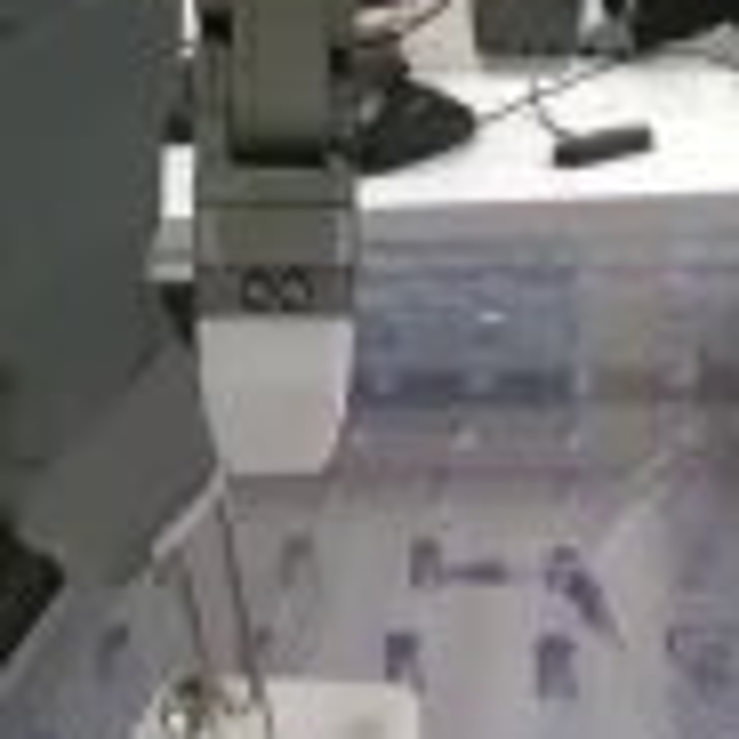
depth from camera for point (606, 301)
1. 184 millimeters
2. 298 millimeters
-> 2. 298 millimeters
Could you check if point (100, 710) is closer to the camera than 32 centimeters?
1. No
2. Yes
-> 2. Yes
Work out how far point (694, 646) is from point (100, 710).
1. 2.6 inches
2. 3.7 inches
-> 2. 3.7 inches
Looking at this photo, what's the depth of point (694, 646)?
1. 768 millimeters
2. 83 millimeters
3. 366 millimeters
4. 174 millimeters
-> 4. 174 millimeters
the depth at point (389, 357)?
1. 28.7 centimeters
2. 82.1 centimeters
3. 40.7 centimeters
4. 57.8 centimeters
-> 1. 28.7 centimeters
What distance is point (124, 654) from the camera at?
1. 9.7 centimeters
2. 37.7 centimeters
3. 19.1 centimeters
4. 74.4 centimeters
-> 3. 19.1 centimeters
